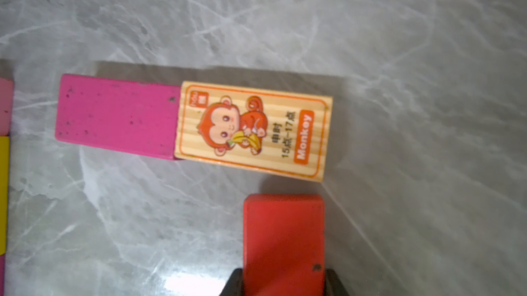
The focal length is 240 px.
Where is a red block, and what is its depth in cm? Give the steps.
Pixel: (283, 246)
Endpoints: (243, 276), (324, 276)
Apparent size = 324 − 243 = 81 px
Physical size ≈ 2.9 cm
Distance from the camera = focal length × physical size ÷ apparent size = 240 × 2.9 ÷ 81 = 8.6 cm
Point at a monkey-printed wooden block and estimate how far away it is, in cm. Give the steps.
Pixel: (260, 130)
Endpoints: (178, 122), (328, 139)
Apparent size = √((328 − 178)² + (139 − 122)²) = 151 px
Physical size ≈ 5.9 cm
Distance from the camera = focal length × physical size ÷ apparent size = 240 × 5.9 ÷ 151 = 9.4 cm
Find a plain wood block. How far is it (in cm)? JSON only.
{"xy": [120, 116], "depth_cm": 9.9}
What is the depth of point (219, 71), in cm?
10.7
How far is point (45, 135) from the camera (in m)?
0.12
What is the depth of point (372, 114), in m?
0.10
